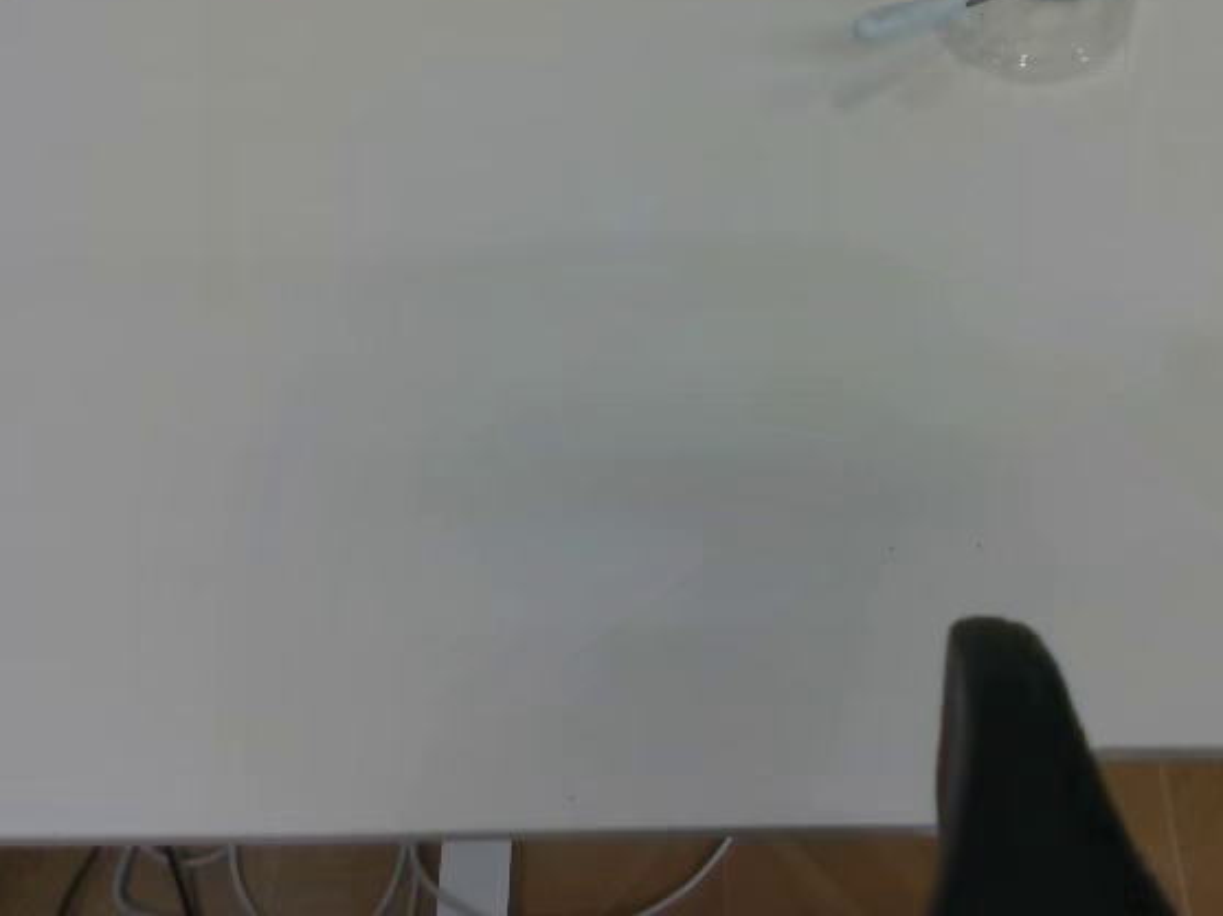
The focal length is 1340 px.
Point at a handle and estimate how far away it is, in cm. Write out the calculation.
Location: (894, 20)
Edge pixels: (856, 29), (968, 7)
Size in pixels = √((968 − 856)² + (29 − 7)²) = 114 px
True size ≈ 5.0 cm
Depth = focal length × true size / size in pixels = 1340 × 5.0 / 114 = 58.8 cm
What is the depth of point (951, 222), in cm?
55.2
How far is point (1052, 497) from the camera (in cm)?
49.9
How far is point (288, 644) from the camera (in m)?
0.476
